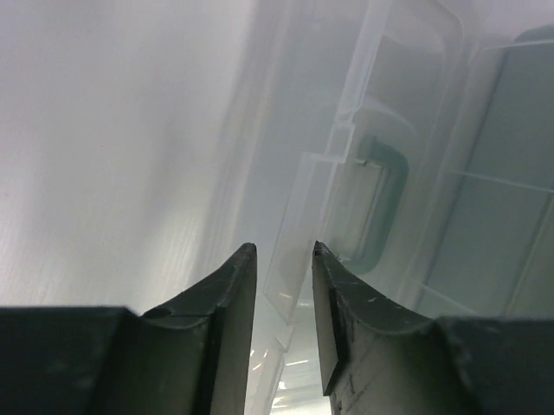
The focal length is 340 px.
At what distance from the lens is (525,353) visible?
1.22 inches

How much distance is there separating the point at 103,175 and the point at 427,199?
10.49 inches

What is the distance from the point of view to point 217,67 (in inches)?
7.70

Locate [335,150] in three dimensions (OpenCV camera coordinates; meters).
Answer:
(0.040, -0.043, 0.252)

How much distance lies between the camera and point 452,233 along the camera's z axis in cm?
31.7

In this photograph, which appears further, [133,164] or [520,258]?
[520,258]

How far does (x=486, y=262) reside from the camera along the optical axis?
285 millimetres

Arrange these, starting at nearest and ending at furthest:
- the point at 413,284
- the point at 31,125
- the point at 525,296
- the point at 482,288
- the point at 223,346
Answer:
1. the point at 223,346
2. the point at 31,125
3. the point at 525,296
4. the point at 482,288
5. the point at 413,284

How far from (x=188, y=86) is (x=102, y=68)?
1.71 inches

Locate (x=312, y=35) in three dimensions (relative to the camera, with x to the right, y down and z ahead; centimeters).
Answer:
(2.0, -11.2, 21.7)

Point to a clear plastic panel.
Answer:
[346, 147]

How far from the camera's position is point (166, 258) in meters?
0.21

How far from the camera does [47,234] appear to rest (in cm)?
17.7

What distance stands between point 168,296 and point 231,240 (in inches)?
2.16

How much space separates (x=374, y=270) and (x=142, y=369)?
288mm

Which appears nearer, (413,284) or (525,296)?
(525,296)

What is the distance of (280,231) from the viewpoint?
248 mm

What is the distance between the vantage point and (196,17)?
18.2 centimetres
